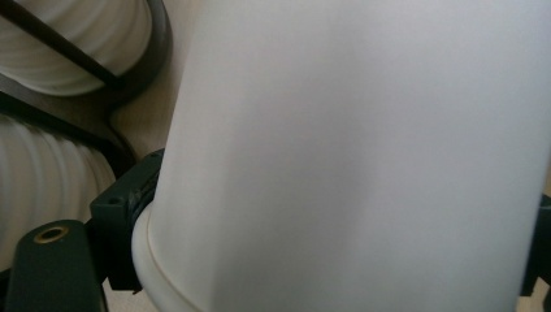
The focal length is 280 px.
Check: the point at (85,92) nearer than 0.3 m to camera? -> Yes
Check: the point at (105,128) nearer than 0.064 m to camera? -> No
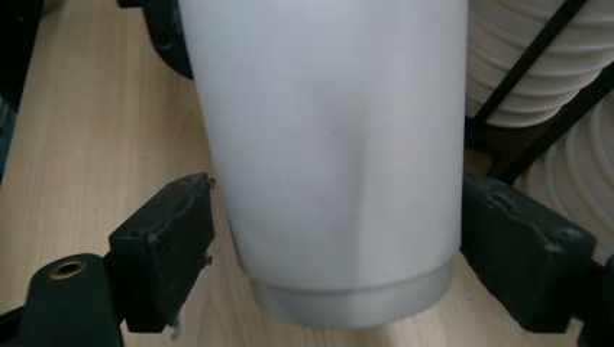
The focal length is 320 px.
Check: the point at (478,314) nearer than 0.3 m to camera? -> Yes
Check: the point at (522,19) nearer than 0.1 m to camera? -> No
